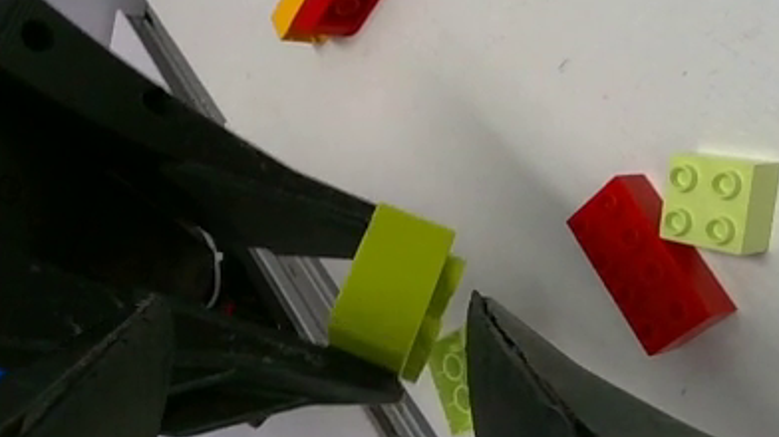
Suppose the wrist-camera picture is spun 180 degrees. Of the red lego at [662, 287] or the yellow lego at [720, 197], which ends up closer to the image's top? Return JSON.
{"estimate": "the red lego"}
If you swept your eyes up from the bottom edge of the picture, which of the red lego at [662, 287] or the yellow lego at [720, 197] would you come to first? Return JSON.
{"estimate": "the red lego"}
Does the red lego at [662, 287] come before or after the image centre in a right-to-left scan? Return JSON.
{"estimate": "before"}
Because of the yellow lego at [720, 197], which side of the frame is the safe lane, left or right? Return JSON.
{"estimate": "left"}
